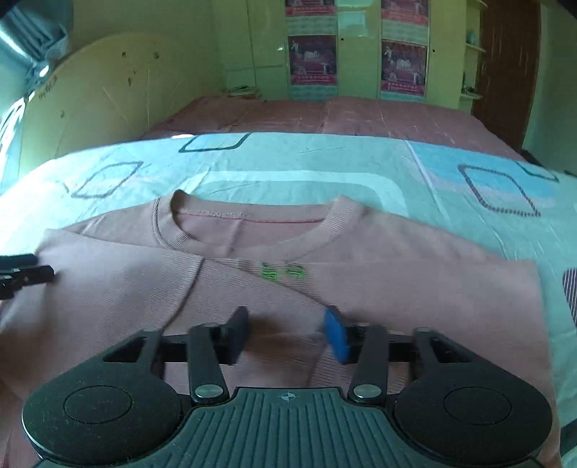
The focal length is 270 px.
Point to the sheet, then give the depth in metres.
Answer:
(324, 161), 0.314 metres

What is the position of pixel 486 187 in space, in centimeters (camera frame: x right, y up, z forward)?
(25.0, 7.7, 26.5)

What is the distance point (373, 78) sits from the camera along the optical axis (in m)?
1.794

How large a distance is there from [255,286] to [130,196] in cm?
23.7

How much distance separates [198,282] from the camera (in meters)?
0.185

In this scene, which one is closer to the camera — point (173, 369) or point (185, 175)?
point (173, 369)

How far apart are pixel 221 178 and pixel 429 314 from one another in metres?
0.257

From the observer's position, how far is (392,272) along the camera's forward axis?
179 mm

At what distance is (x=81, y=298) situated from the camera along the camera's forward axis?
0.175 meters

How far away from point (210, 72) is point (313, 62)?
2.753ft

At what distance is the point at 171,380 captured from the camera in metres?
0.118

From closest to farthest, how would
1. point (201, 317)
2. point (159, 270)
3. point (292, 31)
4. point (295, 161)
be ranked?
1. point (201, 317)
2. point (159, 270)
3. point (295, 161)
4. point (292, 31)

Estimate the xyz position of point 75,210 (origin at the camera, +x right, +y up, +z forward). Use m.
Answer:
(-0.298, 0.054, 0.287)

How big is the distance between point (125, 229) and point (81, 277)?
0.069 metres

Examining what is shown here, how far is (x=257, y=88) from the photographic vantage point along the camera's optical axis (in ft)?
6.649

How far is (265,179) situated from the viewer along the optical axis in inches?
11.53

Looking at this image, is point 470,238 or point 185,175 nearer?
point 470,238

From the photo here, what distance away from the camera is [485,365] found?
2.22 inches
